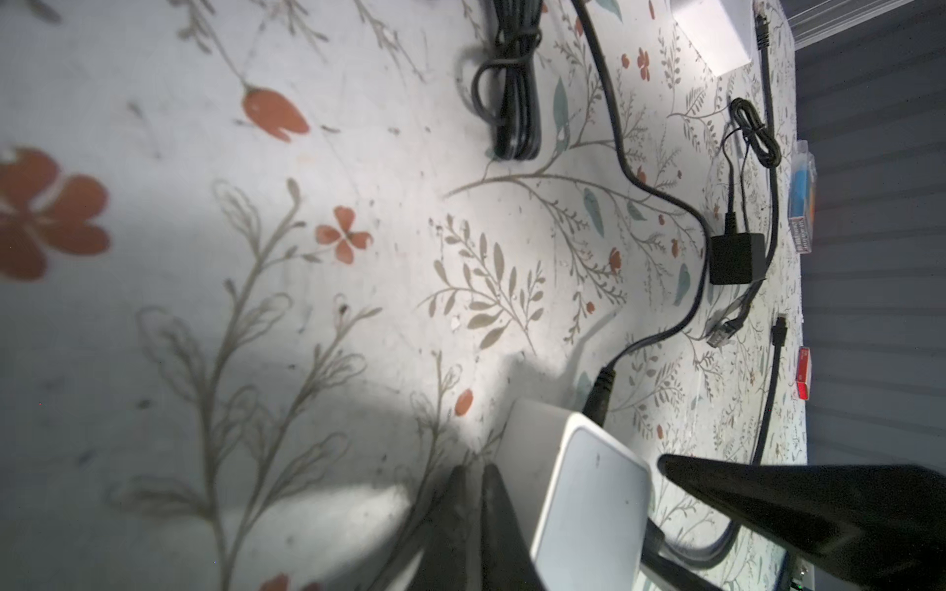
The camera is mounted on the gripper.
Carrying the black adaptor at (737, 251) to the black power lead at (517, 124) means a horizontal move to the left in the frame.
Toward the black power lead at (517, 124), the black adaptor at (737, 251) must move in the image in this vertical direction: up.
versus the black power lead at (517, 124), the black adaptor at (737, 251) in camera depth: farther
